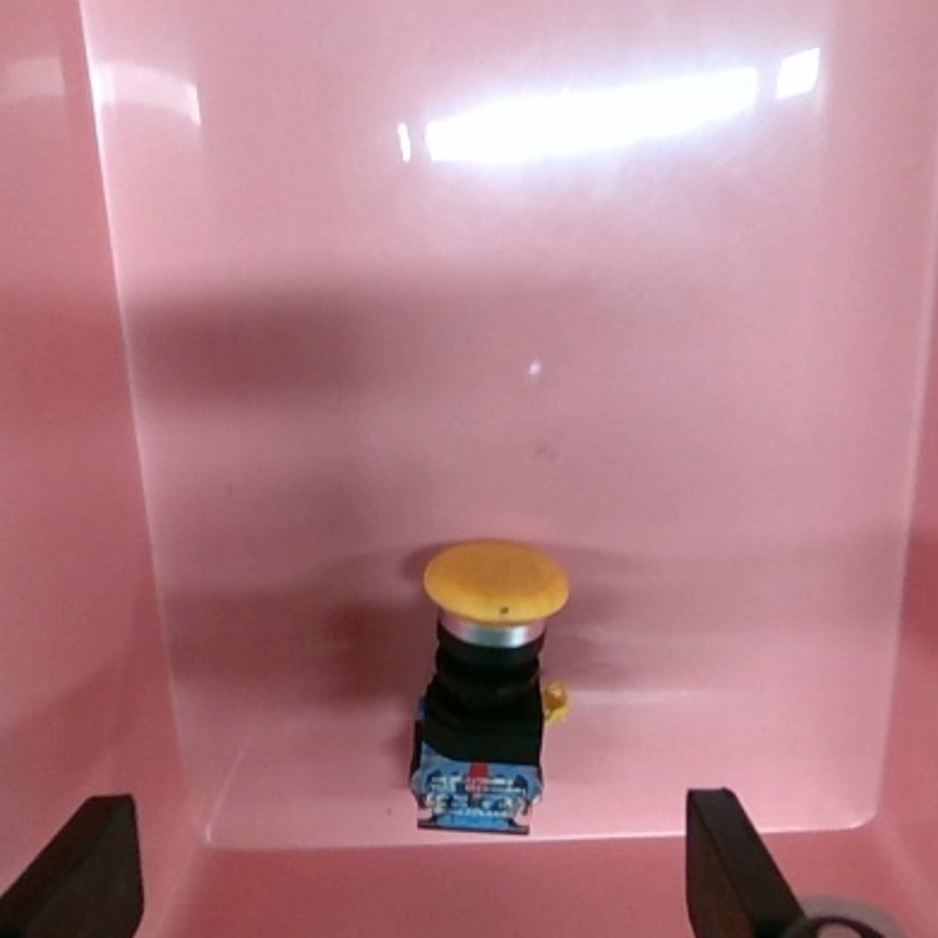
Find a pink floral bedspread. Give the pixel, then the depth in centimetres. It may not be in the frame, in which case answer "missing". missing
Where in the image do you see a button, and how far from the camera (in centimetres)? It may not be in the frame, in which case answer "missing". (488, 699), 25.0 cm
